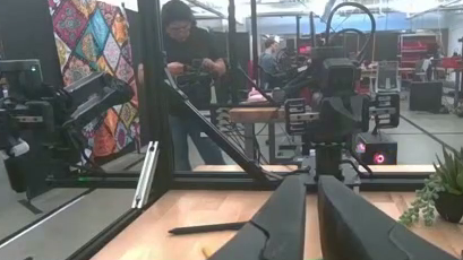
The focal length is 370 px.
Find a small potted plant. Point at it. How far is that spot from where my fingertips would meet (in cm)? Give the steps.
Where the fingertips would meet: at (312, 199), depth ≈ 10.9 cm
Small potted plant: at (456, 193), depth ≈ 56.7 cm
Forward = object depth - fingertip depth = 56.7 - 10.9 = 45.8 cm
Right of the fingertips ≈ 26.6 cm
Down from the fingertips ≈ 7.0 cm
Straight-line distance = √(forward² + right² + down²) = √(45.8² + 26.6² + 7.0²) = 53.4 cm
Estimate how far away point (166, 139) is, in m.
0.78
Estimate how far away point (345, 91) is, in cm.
58.9
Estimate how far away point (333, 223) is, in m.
0.09
